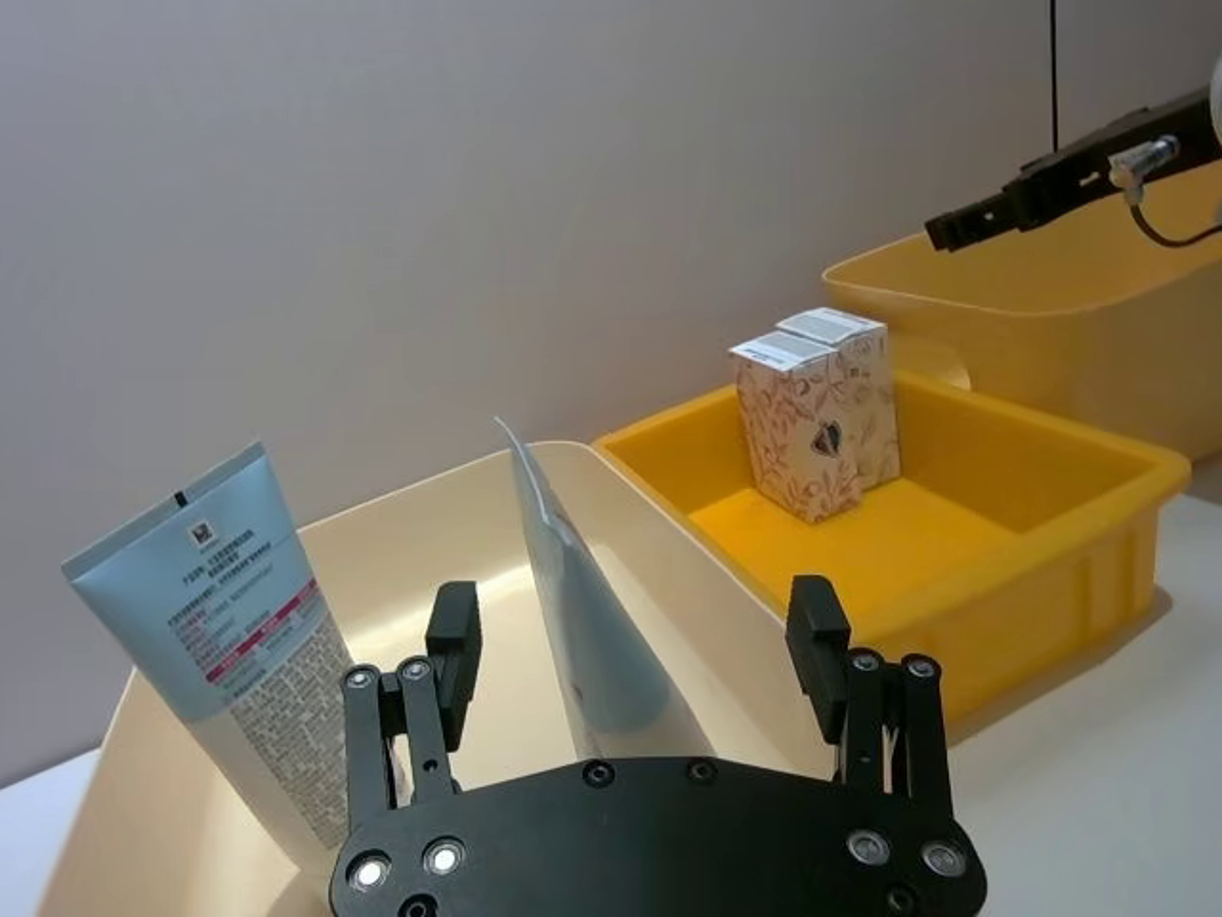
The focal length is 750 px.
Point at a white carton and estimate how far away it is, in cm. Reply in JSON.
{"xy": [787, 377], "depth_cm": 39.5}
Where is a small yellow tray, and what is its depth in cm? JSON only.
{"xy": [1003, 554], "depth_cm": 26.6}
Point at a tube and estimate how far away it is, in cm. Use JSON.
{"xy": [205, 591], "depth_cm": 23.8}
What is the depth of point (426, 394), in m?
0.441
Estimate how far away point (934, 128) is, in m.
0.497
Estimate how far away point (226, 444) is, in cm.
41.2
